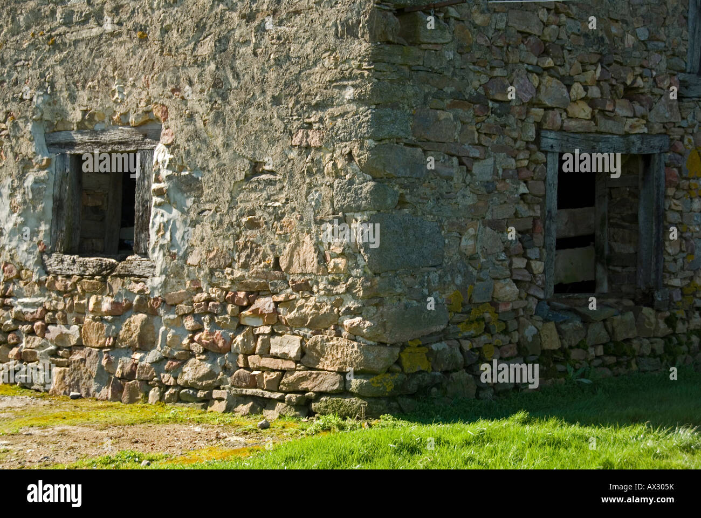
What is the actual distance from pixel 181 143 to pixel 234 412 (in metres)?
2.14

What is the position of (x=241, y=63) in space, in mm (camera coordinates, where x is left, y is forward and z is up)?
(823, 6164, 1477)

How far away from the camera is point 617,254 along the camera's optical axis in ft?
24.2

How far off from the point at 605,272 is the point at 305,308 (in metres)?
3.11

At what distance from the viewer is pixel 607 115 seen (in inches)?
270

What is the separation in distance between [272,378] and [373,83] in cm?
225

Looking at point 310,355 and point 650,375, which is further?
point 650,375

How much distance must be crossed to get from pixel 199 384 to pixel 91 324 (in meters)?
1.21

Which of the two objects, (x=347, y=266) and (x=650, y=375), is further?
(x=650, y=375)

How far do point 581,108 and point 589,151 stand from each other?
0.38 metres

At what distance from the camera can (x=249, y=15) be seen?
6.14 m

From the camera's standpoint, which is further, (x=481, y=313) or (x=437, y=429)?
(x=481, y=313)

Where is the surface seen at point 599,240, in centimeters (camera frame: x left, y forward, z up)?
(-229, 747, 17)

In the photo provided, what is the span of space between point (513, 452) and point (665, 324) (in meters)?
3.18

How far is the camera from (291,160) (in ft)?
19.5

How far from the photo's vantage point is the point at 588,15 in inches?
264

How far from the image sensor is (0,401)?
273 inches

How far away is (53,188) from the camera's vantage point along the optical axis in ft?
23.6

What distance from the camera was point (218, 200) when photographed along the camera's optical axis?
6250 millimetres

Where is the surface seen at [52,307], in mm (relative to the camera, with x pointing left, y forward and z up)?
(2611, 7133, -423)

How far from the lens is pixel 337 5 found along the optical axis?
5.79 m
